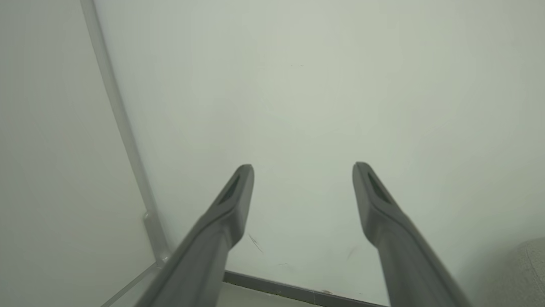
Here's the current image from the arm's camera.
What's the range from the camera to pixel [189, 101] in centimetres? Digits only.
61.8
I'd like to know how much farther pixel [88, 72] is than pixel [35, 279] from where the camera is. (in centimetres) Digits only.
10.0
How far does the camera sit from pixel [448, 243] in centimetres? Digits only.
45.5
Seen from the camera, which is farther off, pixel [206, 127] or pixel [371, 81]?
pixel [206, 127]
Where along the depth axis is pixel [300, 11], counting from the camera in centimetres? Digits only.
44.0
